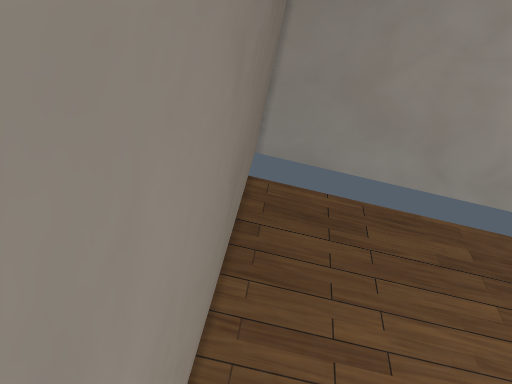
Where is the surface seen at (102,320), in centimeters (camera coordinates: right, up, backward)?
(-10.0, -8.4, -23.8)

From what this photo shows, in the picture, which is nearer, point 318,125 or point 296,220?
point 296,220

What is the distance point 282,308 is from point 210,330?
294 millimetres

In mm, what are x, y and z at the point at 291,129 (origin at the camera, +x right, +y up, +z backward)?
(215, 378, -2214)

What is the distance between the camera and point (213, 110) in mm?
469

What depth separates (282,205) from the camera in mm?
1939

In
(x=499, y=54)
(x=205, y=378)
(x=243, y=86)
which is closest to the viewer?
(x=243, y=86)

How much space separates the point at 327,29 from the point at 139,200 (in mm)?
1878

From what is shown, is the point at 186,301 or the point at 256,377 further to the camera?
the point at 256,377

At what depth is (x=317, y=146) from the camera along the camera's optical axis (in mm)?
2254

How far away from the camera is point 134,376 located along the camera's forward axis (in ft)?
1.21

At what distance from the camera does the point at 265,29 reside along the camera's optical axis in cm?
97.2

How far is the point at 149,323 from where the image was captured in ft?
1.25

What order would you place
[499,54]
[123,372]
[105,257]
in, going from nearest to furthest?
[105,257]
[123,372]
[499,54]

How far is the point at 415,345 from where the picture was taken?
54.49 inches

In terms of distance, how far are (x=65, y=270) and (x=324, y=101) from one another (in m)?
2.05

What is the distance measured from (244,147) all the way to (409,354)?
0.97 metres

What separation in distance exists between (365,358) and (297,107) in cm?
137.4

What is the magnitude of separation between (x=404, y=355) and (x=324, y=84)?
139.4cm

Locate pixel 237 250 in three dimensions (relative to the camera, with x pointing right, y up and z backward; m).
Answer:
(-0.082, -0.258, -1.614)

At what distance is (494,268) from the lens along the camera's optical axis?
183.9 cm

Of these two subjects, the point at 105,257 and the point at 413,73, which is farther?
the point at 413,73

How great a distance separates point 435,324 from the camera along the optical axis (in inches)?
58.38
